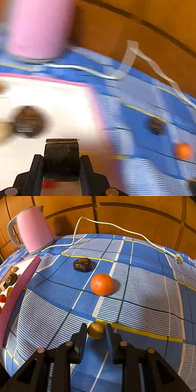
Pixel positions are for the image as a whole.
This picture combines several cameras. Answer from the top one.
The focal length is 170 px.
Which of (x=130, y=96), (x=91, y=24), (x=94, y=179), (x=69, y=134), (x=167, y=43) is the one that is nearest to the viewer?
(x=94, y=179)

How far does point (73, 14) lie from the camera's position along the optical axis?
473 mm

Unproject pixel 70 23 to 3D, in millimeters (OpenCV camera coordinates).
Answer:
(-75, -235, 488)

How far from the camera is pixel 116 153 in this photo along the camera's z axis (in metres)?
0.255

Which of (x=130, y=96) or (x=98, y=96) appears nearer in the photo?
(x=98, y=96)

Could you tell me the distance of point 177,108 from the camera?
19.76 inches

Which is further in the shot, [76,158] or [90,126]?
[90,126]

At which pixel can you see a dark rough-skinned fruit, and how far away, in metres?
(61, 157), 0.101 metres

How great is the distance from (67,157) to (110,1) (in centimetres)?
48.5

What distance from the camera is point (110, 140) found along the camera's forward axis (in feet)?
0.876

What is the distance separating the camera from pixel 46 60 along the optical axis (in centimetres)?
36.2

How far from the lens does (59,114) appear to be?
0.269m

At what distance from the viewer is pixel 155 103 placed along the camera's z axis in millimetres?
457

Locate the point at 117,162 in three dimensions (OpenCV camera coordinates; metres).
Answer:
(0.032, 0.098, 0.246)

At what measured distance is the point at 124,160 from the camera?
24.8 cm

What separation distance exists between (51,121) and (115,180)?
0.426 feet

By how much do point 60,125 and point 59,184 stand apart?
9.6 cm

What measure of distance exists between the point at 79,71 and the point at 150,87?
23.7cm
